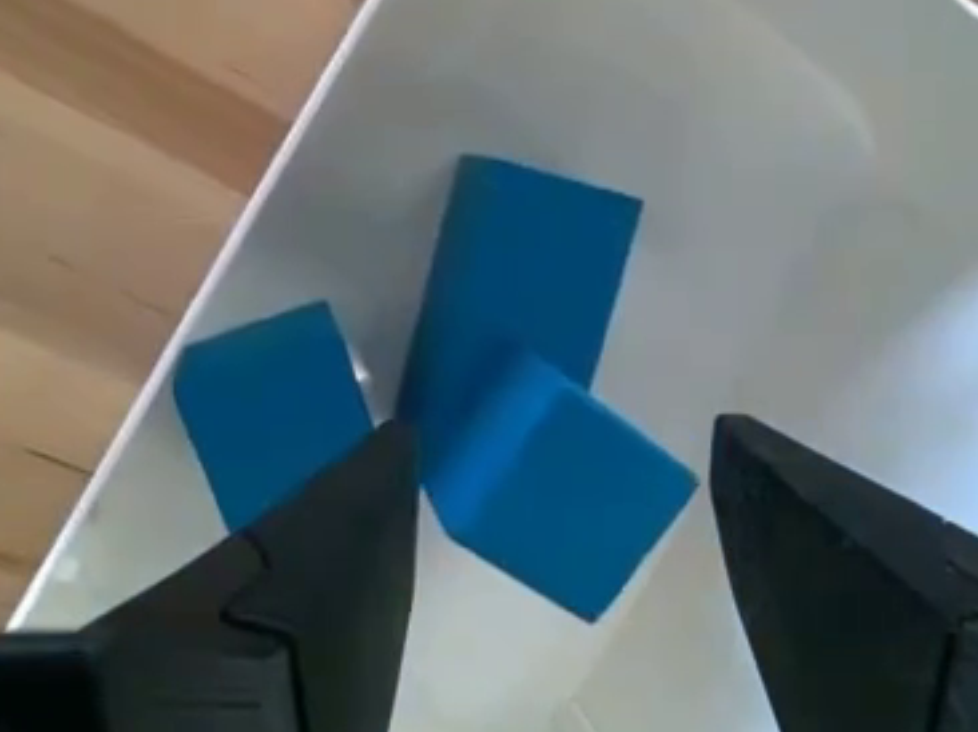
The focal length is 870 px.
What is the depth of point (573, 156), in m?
0.190
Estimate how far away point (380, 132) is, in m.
0.177
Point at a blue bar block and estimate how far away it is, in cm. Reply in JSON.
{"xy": [265, 380], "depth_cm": 15.2}
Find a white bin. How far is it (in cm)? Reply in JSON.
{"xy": [952, 185], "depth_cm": 19.9}
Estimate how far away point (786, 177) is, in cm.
20.6
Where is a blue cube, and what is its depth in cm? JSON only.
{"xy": [538, 231], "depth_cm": 16.4}
